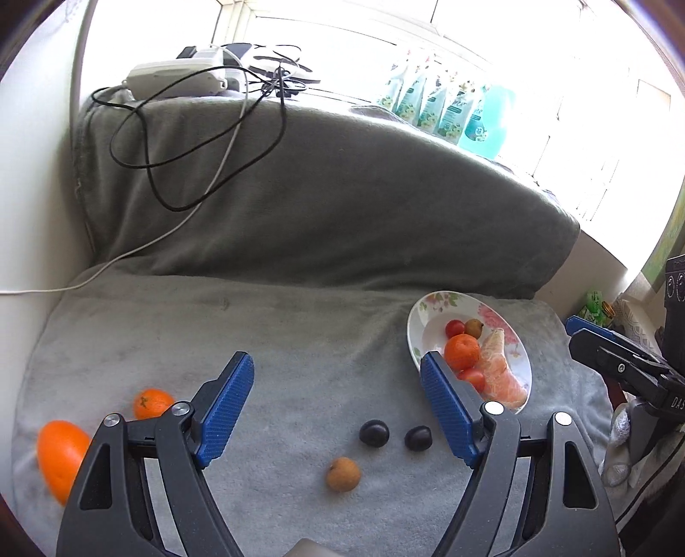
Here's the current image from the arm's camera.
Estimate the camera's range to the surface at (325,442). 18 cm.
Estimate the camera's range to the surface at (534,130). 90 cm.
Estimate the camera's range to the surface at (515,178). 30 cm.
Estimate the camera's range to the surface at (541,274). 41 cm.
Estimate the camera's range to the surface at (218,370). 20 cm.
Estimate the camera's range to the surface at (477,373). 23 cm.
